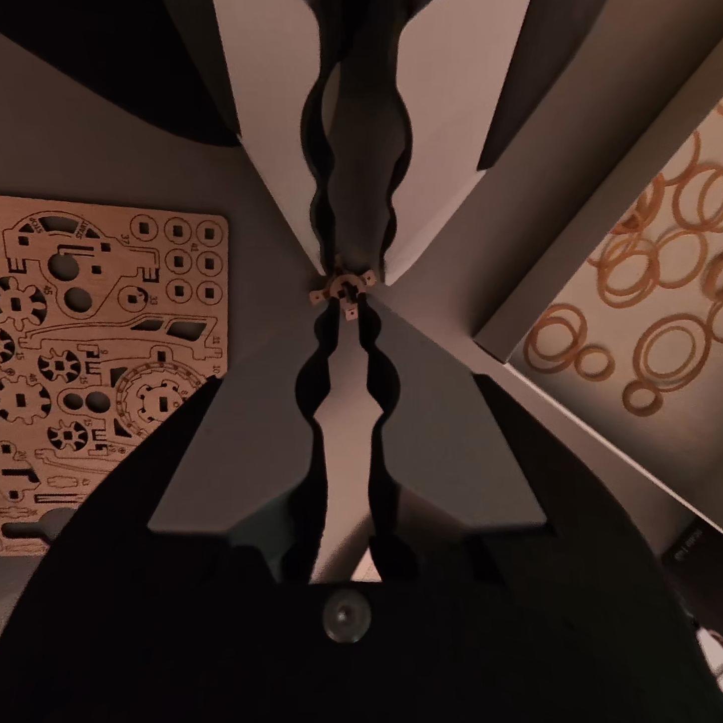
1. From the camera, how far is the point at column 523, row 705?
Approximately 4.6 centimetres
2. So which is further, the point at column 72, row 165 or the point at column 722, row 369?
The point at column 722, row 369
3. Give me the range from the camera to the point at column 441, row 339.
Approximately 19.2 centimetres
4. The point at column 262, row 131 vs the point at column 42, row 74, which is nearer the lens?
The point at column 262, row 131
